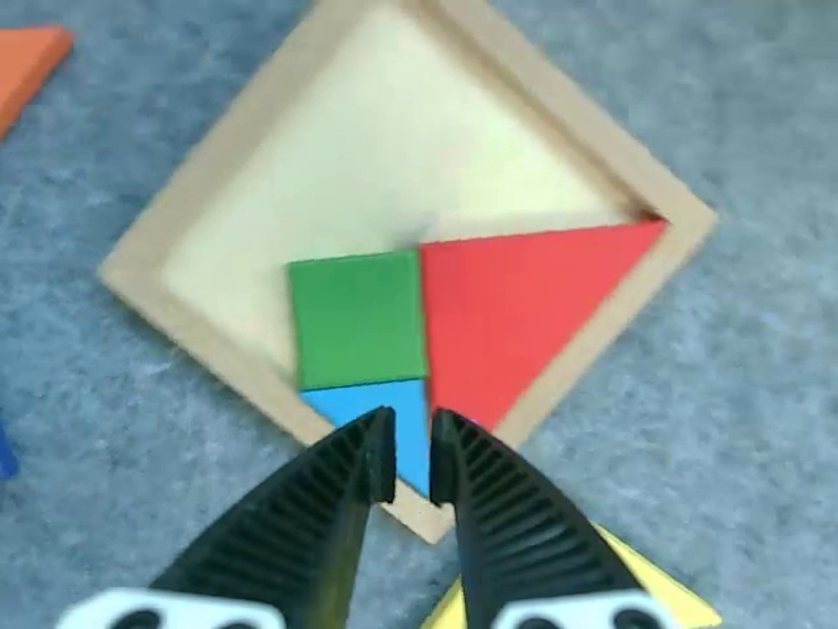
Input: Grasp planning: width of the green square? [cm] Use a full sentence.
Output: From the image, the width of the green square is estimated at 3.4 centimeters.
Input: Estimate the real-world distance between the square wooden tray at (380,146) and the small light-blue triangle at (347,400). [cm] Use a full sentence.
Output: The small light-blue triangle at (347,400) lies at a distance from the square wooden tray of about 7.0 centimeters.
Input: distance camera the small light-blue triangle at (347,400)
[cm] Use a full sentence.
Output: Looking through the camera, the small light-blue triangle at (347,400) is about 16.1 centimeters away.
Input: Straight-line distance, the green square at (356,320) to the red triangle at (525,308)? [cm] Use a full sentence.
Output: Taking depth into account, the green square and the red triangle at (525,308) are 4.6 centimeters apart.
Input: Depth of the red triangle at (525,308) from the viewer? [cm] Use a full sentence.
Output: Measured from the camera, the red triangle at (525,308) is 16.0 centimeters away.
